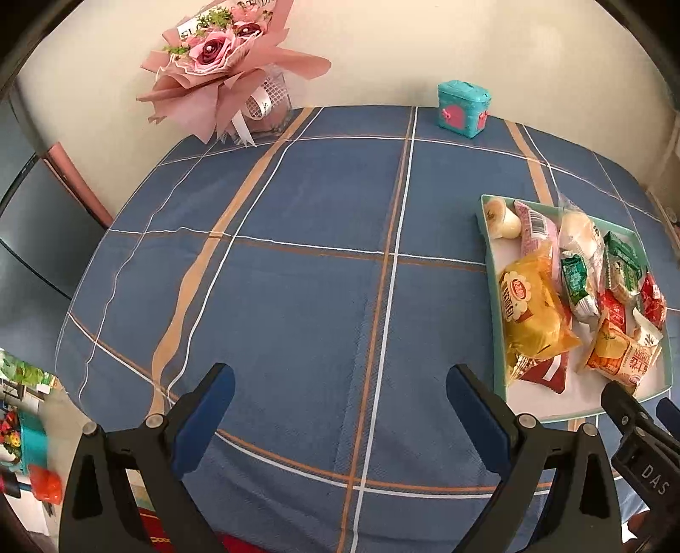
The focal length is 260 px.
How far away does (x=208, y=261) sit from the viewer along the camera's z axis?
0.964ft

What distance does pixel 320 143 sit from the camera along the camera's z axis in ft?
1.236

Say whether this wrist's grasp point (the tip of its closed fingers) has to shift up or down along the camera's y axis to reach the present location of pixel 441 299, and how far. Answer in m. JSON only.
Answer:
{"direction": "up", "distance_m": 0.028}

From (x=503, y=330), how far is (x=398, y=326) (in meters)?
0.091

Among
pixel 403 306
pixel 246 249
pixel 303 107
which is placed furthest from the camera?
pixel 303 107

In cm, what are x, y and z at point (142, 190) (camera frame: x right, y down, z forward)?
(-46.9, -24.4, 45.9)

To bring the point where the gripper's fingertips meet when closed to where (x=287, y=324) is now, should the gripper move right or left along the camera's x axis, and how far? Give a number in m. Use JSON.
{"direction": "left", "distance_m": 0.047}

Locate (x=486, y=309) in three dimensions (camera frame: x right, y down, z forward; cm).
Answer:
(13.6, 1.6, 21.2)

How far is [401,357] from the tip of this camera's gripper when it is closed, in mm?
95

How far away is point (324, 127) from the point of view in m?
0.406

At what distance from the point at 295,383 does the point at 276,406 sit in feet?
0.088

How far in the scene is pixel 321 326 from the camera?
0.233m

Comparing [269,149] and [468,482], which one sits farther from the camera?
[269,149]

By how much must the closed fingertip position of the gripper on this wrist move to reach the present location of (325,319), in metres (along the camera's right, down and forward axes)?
(-0.011, -0.010, 0.105)

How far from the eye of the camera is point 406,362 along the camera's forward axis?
8.07 inches

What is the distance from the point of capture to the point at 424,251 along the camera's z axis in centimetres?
25.2

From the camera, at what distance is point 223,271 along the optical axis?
0.927 feet

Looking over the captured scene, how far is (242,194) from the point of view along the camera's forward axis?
34.6 centimetres

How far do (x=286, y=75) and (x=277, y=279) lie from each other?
18.51 inches

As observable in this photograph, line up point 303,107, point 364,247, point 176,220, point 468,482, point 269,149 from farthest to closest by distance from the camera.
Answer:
point 303,107
point 269,149
point 176,220
point 364,247
point 468,482

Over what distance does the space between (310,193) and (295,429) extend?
0.271 m

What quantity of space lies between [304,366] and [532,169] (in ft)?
1.359

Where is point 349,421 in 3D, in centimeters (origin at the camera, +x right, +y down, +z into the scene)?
(0.9, 10.2, 18.8)

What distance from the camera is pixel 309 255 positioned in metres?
0.273

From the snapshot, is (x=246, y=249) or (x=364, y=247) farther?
(x=246, y=249)

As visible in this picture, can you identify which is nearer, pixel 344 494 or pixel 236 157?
pixel 344 494

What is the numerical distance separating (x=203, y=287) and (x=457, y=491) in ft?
1.068
